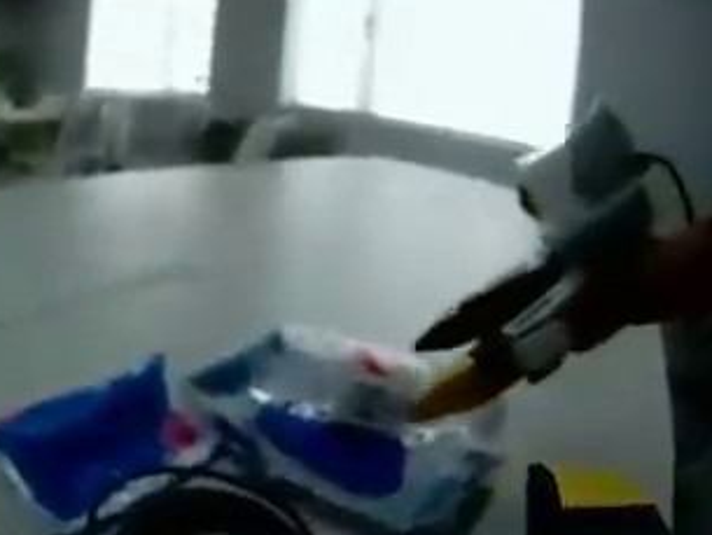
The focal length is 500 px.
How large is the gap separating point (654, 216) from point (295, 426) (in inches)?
10.28

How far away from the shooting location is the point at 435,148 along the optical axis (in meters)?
2.509

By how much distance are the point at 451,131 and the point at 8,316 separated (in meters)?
2.338

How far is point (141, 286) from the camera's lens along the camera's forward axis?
0.506 metres

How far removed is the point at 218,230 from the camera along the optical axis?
2.485ft

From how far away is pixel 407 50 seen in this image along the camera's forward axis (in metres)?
2.461

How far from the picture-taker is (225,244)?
692mm

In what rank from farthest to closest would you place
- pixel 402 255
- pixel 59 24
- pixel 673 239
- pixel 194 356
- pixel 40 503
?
1. pixel 59 24
2. pixel 402 255
3. pixel 194 356
4. pixel 673 239
5. pixel 40 503

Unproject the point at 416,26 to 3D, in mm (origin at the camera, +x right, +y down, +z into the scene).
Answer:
(369, -1251, 2400)

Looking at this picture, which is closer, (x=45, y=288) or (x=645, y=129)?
(x=45, y=288)

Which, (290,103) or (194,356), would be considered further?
(290,103)

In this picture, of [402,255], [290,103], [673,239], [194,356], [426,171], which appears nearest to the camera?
[673,239]

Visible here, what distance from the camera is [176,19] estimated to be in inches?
126.72

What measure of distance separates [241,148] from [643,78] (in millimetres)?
1801

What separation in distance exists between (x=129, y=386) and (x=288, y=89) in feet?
9.394

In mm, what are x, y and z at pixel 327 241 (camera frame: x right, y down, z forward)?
(-44, -41, 792)

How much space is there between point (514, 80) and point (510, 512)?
2307 millimetres

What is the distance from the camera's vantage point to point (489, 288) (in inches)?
12.95

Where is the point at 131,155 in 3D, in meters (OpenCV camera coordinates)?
(-1.100, -0.567, 2.245)

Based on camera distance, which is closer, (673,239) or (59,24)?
(673,239)

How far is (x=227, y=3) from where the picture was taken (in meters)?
2.899

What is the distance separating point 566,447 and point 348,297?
30.9 centimetres

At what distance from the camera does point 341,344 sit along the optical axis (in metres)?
0.331
